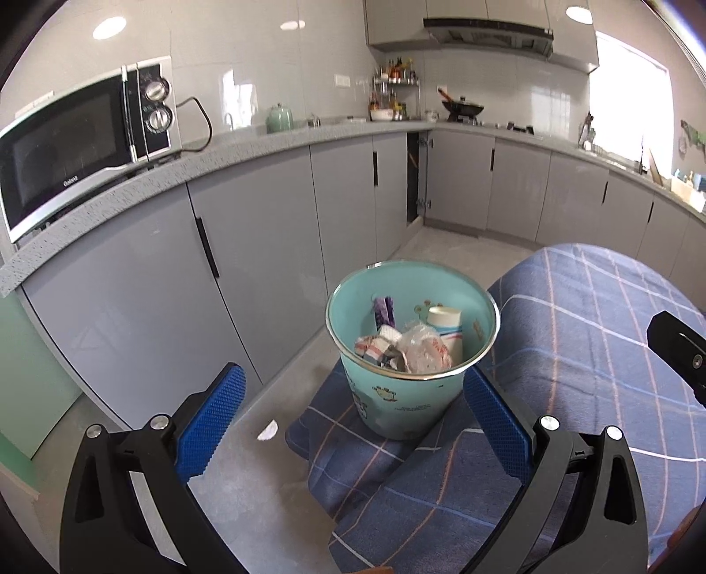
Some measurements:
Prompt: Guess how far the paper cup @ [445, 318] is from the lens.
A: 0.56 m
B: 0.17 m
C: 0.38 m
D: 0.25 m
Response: C: 0.38 m

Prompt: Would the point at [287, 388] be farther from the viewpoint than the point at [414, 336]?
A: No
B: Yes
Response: B: Yes

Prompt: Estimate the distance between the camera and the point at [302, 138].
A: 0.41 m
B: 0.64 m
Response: B: 0.64 m

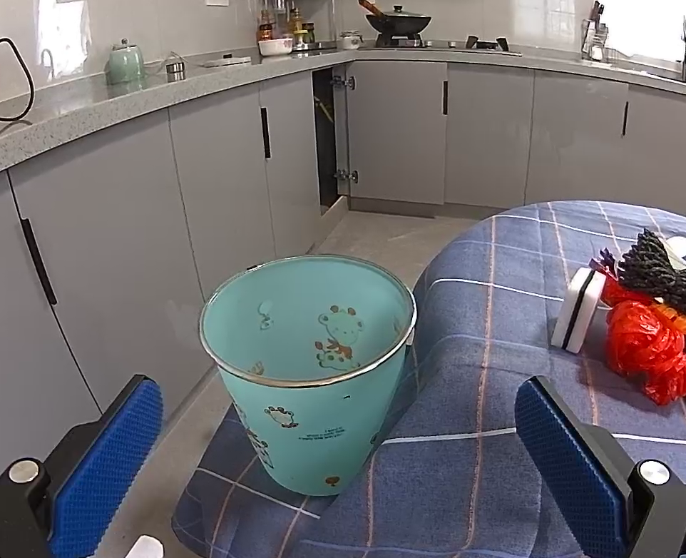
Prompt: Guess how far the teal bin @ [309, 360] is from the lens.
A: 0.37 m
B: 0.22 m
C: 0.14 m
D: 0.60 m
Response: D: 0.60 m

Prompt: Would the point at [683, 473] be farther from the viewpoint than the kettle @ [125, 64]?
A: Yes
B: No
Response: B: No

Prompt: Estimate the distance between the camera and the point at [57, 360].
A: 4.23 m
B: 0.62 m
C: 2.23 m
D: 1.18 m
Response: B: 0.62 m

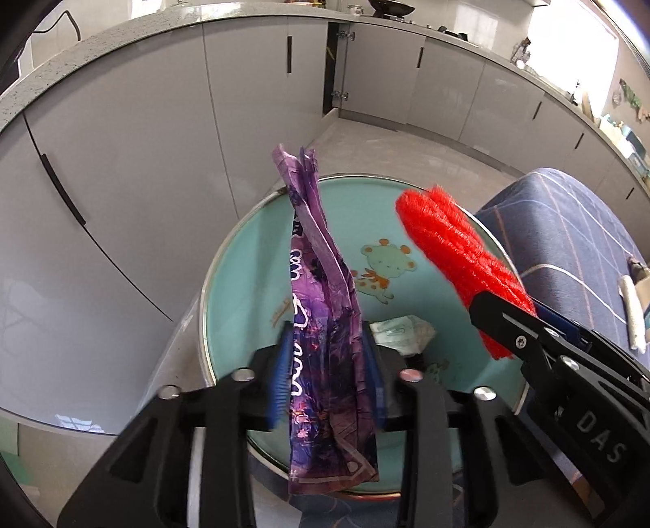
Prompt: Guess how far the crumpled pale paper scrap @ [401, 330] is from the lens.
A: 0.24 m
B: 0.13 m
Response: A: 0.24 m

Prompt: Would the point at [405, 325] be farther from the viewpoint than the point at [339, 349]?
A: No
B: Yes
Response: B: Yes

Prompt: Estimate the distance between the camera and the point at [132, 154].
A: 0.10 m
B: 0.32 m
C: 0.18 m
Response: B: 0.32 m

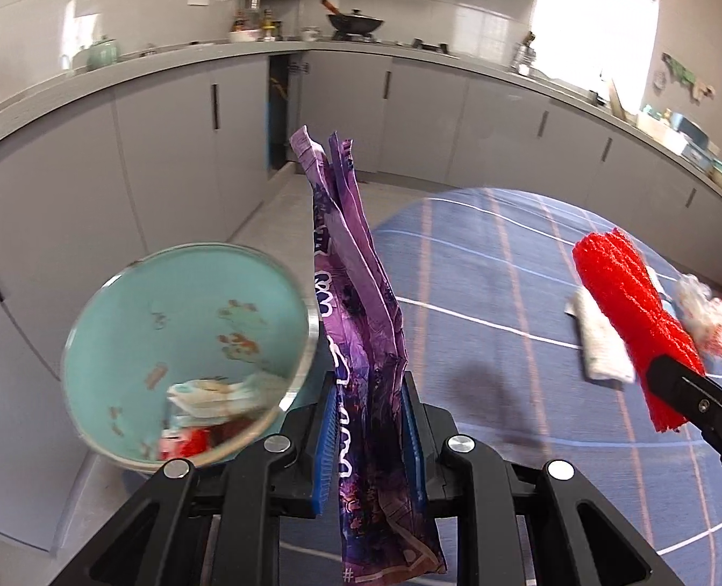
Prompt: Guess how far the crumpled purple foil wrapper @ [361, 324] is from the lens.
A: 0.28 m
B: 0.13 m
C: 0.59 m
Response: B: 0.13 m

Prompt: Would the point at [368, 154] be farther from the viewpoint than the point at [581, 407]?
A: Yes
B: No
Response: A: Yes

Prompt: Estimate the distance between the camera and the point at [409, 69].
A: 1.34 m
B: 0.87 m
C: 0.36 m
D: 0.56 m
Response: A: 1.34 m

